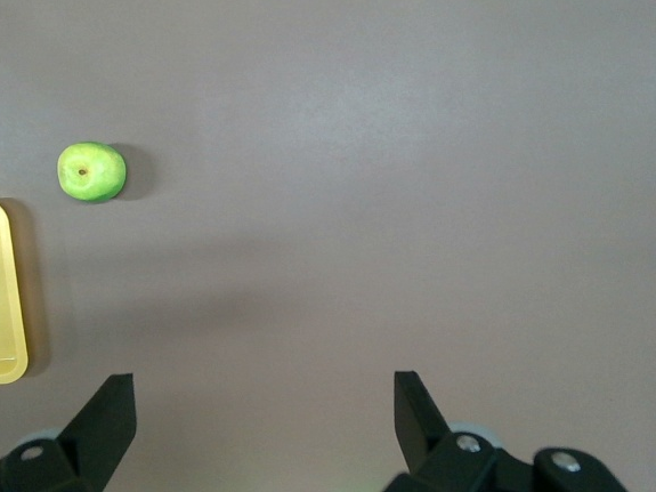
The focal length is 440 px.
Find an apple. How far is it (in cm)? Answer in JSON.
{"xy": [92, 172], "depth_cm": 55.1}
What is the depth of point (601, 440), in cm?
67.8
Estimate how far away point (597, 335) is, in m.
0.66
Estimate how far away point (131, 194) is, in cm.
62.3
